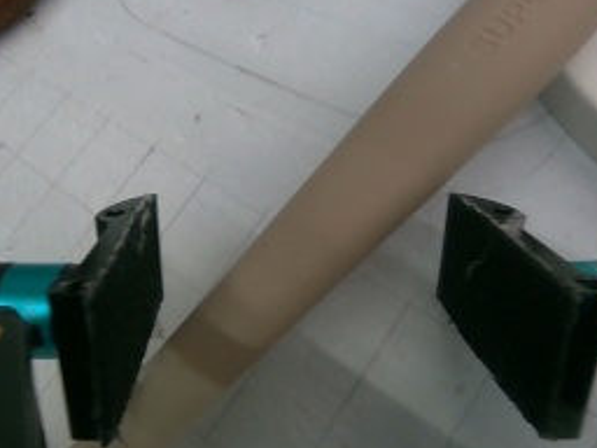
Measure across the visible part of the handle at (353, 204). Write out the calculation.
Physical size ~ 1.7 cm
Opposite edges: (318, 169), (384, 235)
Apparent size = sqrt((384 - 318)**2 + (235 - 169)**2) = 93 px
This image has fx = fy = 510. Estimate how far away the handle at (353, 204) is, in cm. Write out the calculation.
Distance from the camera = focal length * physical size / apparent size = 510 * 1.7 / 93 = 9.3 cm
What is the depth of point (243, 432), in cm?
10.5
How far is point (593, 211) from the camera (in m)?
0.10
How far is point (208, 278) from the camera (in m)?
0.12
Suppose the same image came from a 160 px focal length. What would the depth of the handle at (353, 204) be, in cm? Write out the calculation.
Distance from the camera = focal length * physical size / apparent size = 160 * 1.7 / 93 = 2.9 cm
